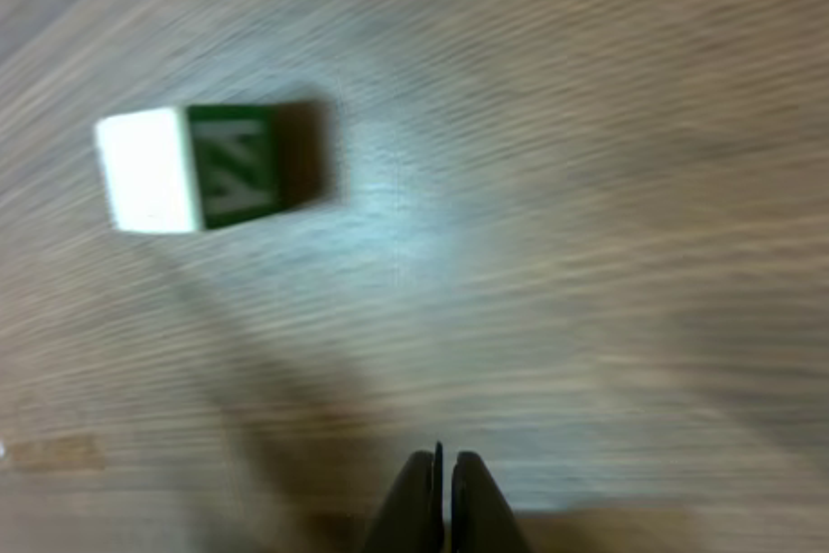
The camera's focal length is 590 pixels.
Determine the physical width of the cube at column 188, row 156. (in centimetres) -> 2.8
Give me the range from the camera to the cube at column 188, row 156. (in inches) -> 5.3
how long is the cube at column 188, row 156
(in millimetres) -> 42
